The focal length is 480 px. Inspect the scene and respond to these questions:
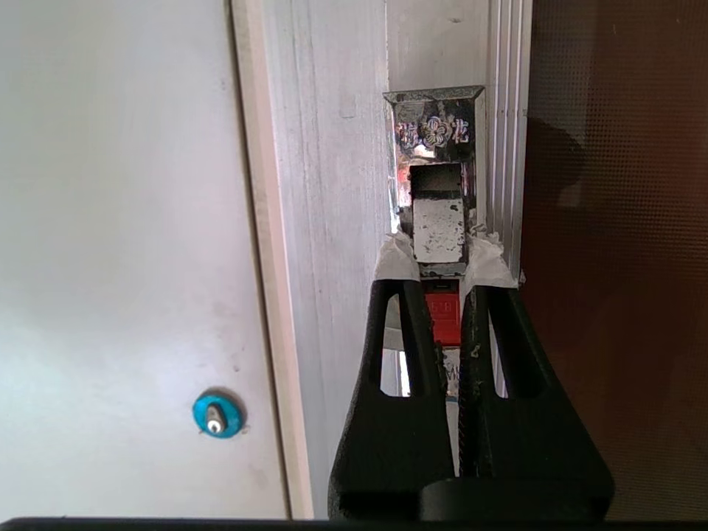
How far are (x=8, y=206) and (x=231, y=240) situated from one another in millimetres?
199

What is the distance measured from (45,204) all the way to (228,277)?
17.0 centimetres

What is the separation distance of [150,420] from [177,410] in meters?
0.030

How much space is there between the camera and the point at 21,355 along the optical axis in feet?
1.556

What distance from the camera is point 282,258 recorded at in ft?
1.306

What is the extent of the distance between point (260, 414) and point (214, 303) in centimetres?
10.8

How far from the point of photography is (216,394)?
17.45 inches

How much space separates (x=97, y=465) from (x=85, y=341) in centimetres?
13.0

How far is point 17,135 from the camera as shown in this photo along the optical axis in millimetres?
421

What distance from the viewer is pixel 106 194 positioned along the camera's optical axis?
1.377 feet

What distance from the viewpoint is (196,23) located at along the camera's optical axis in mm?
374

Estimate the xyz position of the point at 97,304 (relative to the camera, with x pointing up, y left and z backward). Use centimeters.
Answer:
(-3.5, 22.7, -44.5)

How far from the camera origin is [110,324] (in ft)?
1.468

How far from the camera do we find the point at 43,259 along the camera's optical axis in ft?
1.460

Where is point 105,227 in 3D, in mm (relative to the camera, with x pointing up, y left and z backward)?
(32, 210, -426)

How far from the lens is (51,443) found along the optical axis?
1.616 ft

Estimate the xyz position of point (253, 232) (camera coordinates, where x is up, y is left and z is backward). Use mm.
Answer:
(27, 82, -406)

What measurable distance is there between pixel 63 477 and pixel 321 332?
1.088 feet
